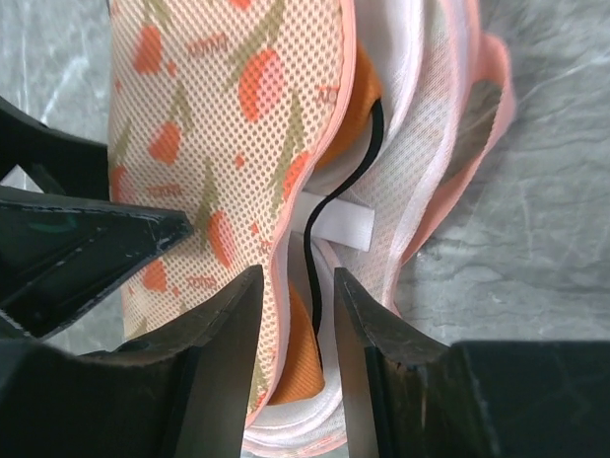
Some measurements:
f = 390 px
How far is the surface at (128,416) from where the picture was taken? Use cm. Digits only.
5.2
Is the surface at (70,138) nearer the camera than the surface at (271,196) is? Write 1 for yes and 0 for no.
0
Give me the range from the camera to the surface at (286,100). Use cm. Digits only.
16.1
